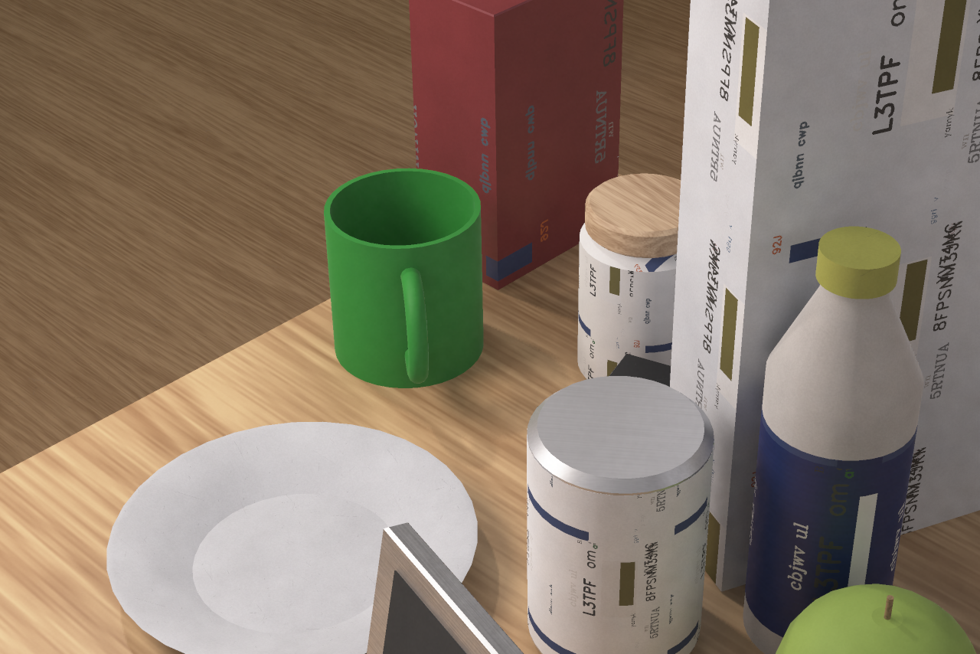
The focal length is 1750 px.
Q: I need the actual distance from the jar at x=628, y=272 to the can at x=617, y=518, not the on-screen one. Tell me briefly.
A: 7.7 in
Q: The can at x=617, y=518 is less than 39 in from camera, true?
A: yes
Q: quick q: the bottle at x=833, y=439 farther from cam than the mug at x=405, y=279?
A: no
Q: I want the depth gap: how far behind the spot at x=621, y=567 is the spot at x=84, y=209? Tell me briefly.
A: 76.5 in farther.
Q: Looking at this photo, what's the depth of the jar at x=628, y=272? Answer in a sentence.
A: The depth is 33.0 in.
